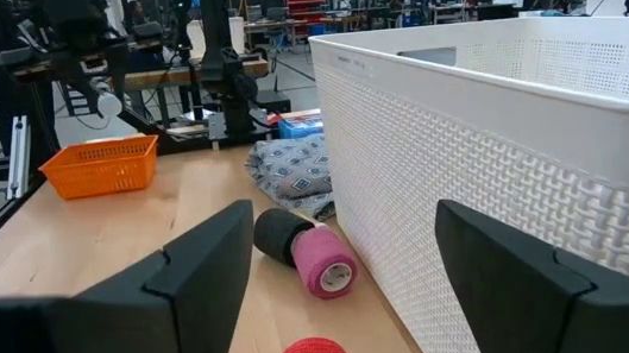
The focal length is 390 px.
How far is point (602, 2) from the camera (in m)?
2.903
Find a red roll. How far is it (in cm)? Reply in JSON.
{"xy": [313, 351], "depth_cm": 23.9}
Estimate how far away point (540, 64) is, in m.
0.471
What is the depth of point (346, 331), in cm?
31.4
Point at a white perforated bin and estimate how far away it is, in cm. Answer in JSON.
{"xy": [541, 133], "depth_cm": 13.0}
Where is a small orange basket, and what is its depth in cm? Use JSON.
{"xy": [105, 166], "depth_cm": 58.4}
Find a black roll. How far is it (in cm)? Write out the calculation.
Position in the image: (280, 225)
Edge pixels: (270, 256), (290, 212)
Apparent size = √((290 - 270)² + (256 - 212)²) = 48 px
Real size ≈ 4.8 cm
Depth = focal length × real size / apparent size = 390 × 4.8 / 48 = 39.0 cm
